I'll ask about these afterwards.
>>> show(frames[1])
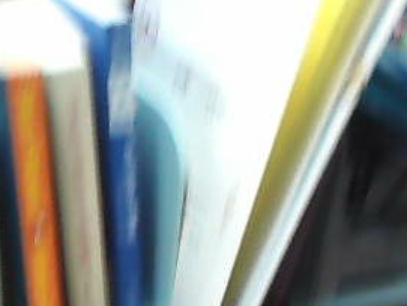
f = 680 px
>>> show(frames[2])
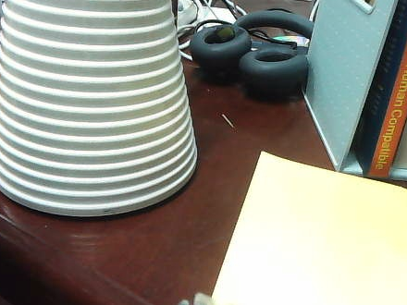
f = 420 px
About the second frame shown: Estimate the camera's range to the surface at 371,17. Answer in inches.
13.3 inches.

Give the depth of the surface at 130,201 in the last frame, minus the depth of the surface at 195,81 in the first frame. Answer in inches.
-4.0 inches.

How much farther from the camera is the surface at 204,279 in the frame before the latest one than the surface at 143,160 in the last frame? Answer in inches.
4.1 inches.

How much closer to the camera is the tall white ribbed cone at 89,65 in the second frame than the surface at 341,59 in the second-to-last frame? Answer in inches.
3.5 inches.

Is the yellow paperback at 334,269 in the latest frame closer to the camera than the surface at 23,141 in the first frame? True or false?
True.

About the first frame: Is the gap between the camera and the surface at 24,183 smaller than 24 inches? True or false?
True.

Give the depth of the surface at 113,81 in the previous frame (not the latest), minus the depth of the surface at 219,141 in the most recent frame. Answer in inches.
-2.2 inches.

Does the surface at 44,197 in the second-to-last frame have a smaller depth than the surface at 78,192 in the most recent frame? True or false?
False.

